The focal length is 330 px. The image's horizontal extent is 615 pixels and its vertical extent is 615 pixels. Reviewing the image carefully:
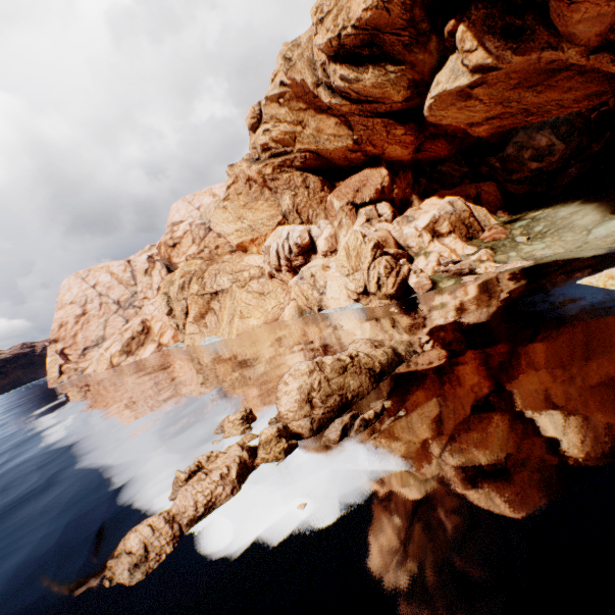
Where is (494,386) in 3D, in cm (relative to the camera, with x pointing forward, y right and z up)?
(1301, 741, -314)

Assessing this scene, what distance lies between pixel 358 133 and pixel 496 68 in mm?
17472

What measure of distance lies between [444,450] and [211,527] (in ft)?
26.5

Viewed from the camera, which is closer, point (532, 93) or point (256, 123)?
point (532, 93)

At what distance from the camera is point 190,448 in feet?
56.7

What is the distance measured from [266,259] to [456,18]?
127 ft

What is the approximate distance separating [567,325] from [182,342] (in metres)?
62.0

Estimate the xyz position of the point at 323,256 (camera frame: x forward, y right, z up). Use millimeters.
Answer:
(49546, 2392, 7668)

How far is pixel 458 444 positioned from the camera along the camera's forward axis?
10514 millimetres

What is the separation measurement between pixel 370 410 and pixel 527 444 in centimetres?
555

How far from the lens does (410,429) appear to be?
12.1 metres

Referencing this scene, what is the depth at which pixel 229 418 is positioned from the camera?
57.2ft

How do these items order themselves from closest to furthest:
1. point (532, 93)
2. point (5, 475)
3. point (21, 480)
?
point (21, 480) → point (5, 475) → point (532, 93)

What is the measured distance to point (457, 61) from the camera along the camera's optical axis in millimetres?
29032

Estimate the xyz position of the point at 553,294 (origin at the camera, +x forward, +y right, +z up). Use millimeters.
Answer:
(20411, 15219, 803)

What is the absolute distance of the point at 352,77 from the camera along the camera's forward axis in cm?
3252

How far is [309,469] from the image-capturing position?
1186cm

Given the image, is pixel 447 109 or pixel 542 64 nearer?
pixel 542 64

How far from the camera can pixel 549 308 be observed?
60.8ft

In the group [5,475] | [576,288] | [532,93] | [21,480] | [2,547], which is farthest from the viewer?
[532,93]

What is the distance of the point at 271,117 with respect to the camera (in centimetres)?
4809

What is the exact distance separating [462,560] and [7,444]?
4536 cm
